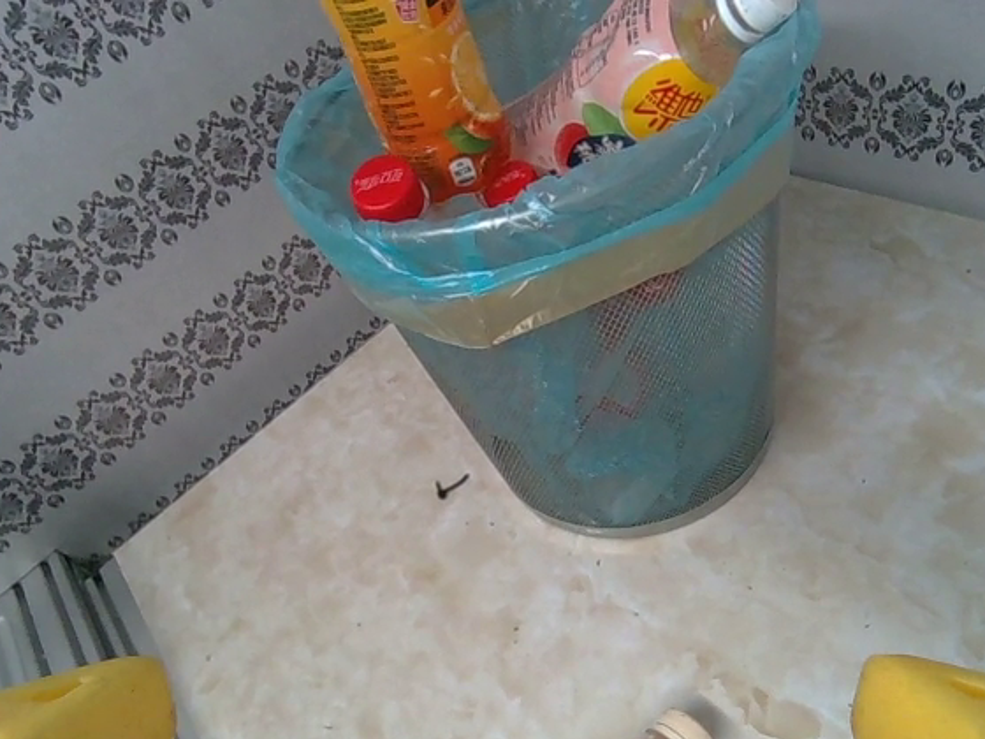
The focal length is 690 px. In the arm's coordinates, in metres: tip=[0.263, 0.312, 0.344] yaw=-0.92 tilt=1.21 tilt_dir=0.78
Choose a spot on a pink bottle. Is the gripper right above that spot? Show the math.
Pink bottle: at (632, 80)
Where the gripper would land: below the picture
Offset right in the picture ≈ 0.043 m
Offset up in the picture ≈ 0.280 m
Picture right, in the arm's axes = (cos(yaw), sin(yaw)) = (cos(-0.92), sin(-0.92)) = (0.606, -0.796)
Picture up, in the arm's axes = (-sin(yaw), cos(yaw)) = (0.796, 0.606)
Move = offset right · picture right + offset up · picture up = 0.043 · (0.606, -0.796) + 0.280 · (0.796, 0.606) = (0.249, 0.135) m
Target = tip + move = (0.263, 0.312) + (0.249, 0.135) = (0.512, 0.447) m
Length of the move = √(0.249² + 0.135²) = 0.283 m
Lined up (within 0.02 m)? 0.283 ≥ 0.02, so no
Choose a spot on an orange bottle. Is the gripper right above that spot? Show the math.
Orange bottle: at (417, 80)
Where the gripper would land: below the picture
Offset right in the picture ≈ -0.044 m
Offset up in the picture ≈ 0.270 m
Picture right, in the arm's axes = (cos(yaw), sin(yaw)) = (cos(-0.92), sin(-0.92)) = (0.606, -0.796)
Picture up, in the arm's axes = (-sin(yaw), cos(yaw)) = (0.796, 0.606)
Move = offset right · picture right + offset up · picture up = -0.044 · (0.606, -0.796) + 0.270 · (0.796, 0.606) = (0.188, 0.199) m
Target = tip + move = (0.263, 0.312) + (0.188, 0.199) = (0.451, 0.511) m
Length of the move = √(0.188² + 0.199²) = 0.274 m
Lined up (within 0.02 m)? 0.274 ≥ 0.02, so no
